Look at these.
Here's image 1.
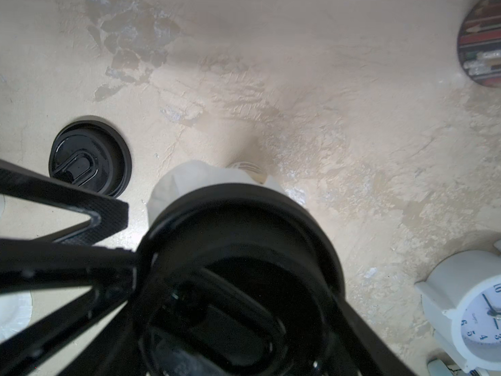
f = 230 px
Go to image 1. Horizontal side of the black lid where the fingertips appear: right
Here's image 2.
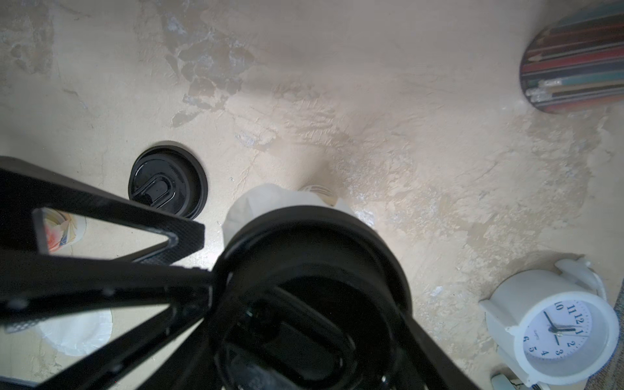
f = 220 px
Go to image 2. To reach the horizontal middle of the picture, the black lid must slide right.
